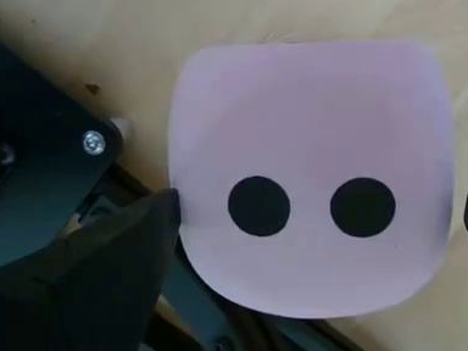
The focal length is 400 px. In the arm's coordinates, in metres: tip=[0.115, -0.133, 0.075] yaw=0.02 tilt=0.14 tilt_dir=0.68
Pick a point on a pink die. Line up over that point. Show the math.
Pink die: at (312, 173)
Going straight down, the gripper lands at: (317, 205)
Offset right in the image ≈ -0.002 m
Offset up in the image ≈ 0.009 m
Image right, in the arm's axes = (cos(yaw), sin(yaw)) = (cos(0.02), sin(0.02)) = (1.000, 0.020)
Image up, in the arm's axes = (-sin(yaw), cos(yaw)) = (-0.020, 1.000)
Move = offset right × image right + offset up × image up = -0.002 × (1.000, 0.020) + 0.009 × (-0.020, 1.000) = (-0.002, 0.009) m
Target = tip + move = (0.115, -0.133) + (-0.002, 0.009) = (0.113, -0.124) m
Length of the move = √((-0.002)² + 0.009²) = 0.009 m
Lined up before moving (within 0.02 m)? 0.009 < 0.02, so yes
